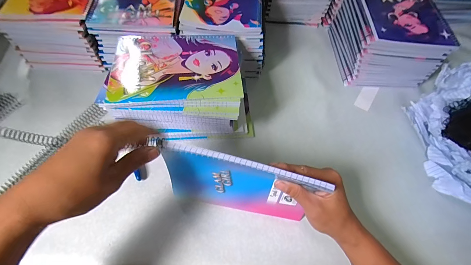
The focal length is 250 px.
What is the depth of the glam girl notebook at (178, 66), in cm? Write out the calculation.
Opposite edges: (98, 94), (243, 94)
True span ≈ 23.0 cm
Apparent span = 243 - 98 = 145 px
Distance from the camera = focal length * true span / apparent span = 250 * 23.0 / 145 = 39.7 cm
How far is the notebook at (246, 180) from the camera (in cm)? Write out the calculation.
Opposite edges: (164, 142), (332, 186)
True span ≈ 22.9 cm
Apparent span = sqrt((332 - 164)^2 + (186 - 142)^2) = 174 px
Distance from the camera = focal length * true span / apparent span = 250 * 22.9 / 174 = 32.9 cm
